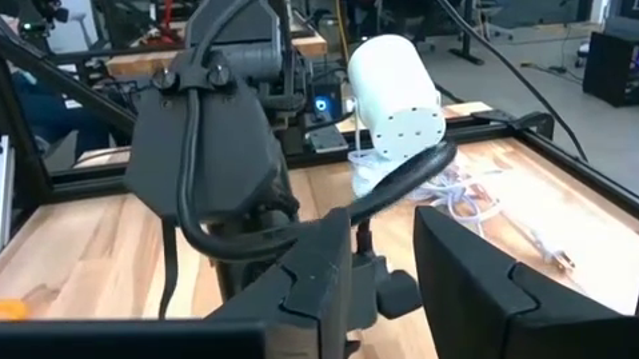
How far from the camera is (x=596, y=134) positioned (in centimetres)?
257.7

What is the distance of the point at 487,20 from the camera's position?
4.347 metres

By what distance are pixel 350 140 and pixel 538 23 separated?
4.653 meters

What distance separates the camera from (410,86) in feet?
1.681

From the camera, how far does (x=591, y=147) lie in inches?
95.86

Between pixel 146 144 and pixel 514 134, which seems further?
pixel 514 134

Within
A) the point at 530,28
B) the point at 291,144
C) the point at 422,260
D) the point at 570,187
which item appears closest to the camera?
the point at 422,260

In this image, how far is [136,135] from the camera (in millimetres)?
189

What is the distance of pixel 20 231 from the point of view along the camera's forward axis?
1.885ft

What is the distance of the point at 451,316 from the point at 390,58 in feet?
1.653

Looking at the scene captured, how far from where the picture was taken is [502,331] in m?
0.062

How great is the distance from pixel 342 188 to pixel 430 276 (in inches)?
19.83

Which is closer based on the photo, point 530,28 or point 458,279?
point 458,279

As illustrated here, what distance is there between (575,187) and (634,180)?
1954 mm

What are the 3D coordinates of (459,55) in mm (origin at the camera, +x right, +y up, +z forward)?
(1437, 1271, 4332)

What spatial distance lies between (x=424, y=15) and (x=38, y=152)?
153.72 inches

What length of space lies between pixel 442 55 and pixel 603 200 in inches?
166.42

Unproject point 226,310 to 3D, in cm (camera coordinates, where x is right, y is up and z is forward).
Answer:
(-1.3, -1.8, 6.2)

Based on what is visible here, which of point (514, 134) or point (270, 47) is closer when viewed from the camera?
point (270, 47)

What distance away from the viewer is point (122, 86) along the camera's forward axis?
61.07 inches

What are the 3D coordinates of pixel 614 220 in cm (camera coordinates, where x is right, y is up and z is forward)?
(33.4, -4.7, 47.4)

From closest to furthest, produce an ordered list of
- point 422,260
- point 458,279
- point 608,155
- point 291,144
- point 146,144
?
point 458,279 → point 422,260 → point 146,144 → point 291,144 → point 608,155

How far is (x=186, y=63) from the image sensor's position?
0.200 meters
